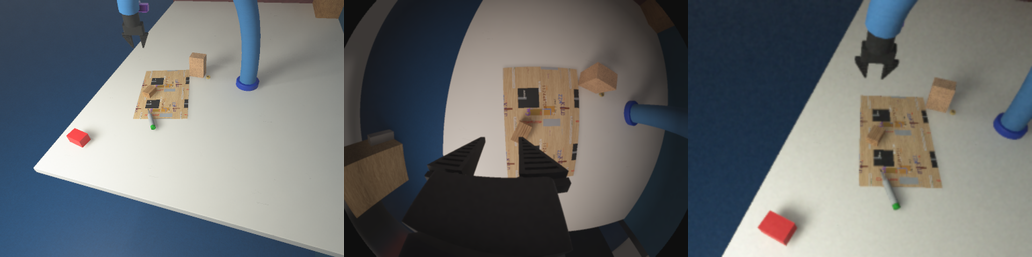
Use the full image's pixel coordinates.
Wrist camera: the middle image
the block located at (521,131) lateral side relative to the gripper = right
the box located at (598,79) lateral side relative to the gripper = right
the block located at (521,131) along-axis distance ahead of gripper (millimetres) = 157
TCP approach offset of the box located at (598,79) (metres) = 0.115
